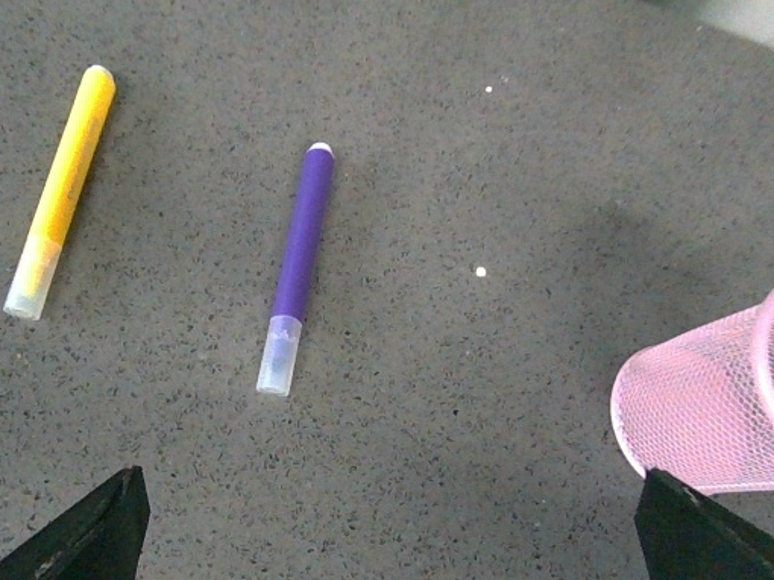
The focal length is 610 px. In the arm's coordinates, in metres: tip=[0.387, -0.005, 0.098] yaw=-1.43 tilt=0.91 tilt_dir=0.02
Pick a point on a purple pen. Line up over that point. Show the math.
Purple pen: pixel (278, 360)
Going straight down, the gripper lands at: (281, 558)
Gap right in the image: about -0.007 m
Gap up in the image: about 0.086 m
Image right, in the arm's axes = (cos(yaw), sin(yaw)) = (cos(-1.43), sin(-1.43)) = (0.140, -0.990)
Image up, in the arm's axes = (-sin(yaw), cos(yaw)) = (0.990, 0.140)
Move = gap right * image right + gap up * image up = -0.007 * (0.140, -0.990) + 0.086 * (0.990, 0.140) = (0.084, 0.019) m
New position = tip + move = (0.387, -0.005) + (0.084, 0.019) = (0.471, 0.014) m
Distance to move = sqrt(0.084^2 + 0.019^2) = 0.086 m
Lined up to begin with (within 0.02 m)? 0.086 >= 0.02, so no
